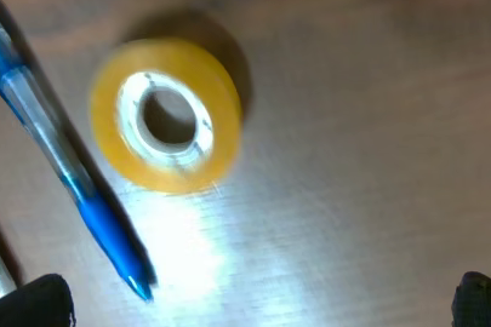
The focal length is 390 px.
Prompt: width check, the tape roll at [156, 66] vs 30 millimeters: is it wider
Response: Yes.

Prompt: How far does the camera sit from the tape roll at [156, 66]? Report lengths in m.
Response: 0.135 meters.

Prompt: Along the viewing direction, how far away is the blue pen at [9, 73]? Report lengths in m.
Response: 0.145 meters.

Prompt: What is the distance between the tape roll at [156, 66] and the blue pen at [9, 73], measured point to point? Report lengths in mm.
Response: 59 millimeters.

